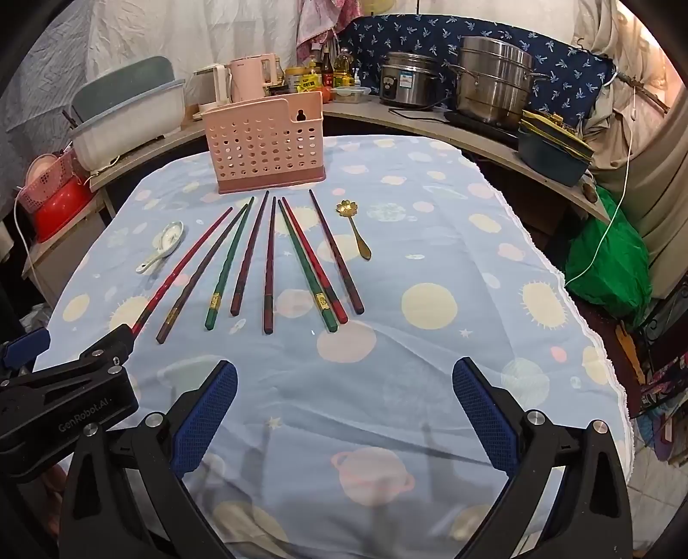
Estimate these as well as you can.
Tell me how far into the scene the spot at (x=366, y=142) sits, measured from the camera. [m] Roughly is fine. Depth: 0.52 metres.
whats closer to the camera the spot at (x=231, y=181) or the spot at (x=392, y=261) Closer: the spot at (x=392, y=261)
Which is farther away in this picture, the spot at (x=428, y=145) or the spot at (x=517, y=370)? Looks like the spot at (x=428, y=145).
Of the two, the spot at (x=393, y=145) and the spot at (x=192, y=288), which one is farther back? Farther: the spot at (x=393, y=145)
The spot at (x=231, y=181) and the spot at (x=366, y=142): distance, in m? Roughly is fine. I get 0.31 metres.
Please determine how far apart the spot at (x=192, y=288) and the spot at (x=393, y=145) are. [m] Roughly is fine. Approximately 0.49 metres.
